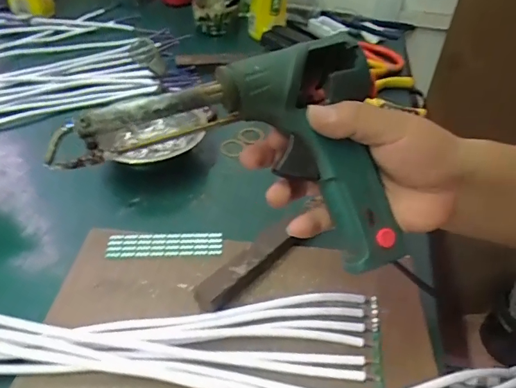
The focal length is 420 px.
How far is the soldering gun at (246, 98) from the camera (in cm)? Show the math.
Opposite edges: (75, 125), (403, 254)
Actual size ≈ 21.8 cm
Size in the image = sqrt((403 - 75)^2 + (254 - 125)^2) = 352 px
Distance from the camera = focal length * actual size / size in the image = 420 * 21.8 / 352 = 26.0 cm
